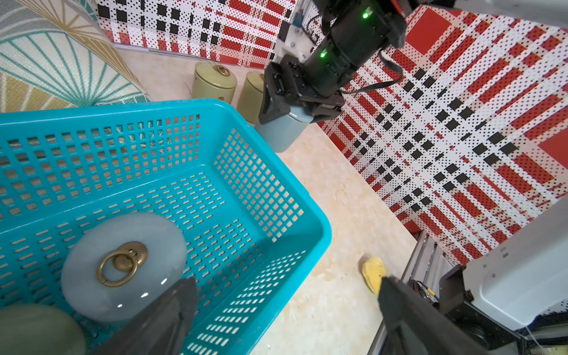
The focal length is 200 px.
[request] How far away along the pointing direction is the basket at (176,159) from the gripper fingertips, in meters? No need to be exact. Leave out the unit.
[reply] 0.22
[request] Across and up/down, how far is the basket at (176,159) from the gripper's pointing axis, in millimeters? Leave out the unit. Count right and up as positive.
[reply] [-170, -30]
